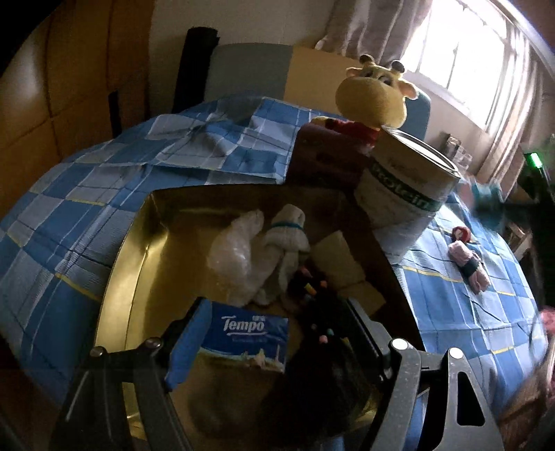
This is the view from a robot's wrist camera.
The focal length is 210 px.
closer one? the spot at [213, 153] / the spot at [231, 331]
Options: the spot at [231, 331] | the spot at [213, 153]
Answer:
the spot at [231, 331]
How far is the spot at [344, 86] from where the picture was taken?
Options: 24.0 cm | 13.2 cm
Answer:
24.0 cm
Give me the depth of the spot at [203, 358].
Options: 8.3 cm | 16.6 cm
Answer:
16.6 cm
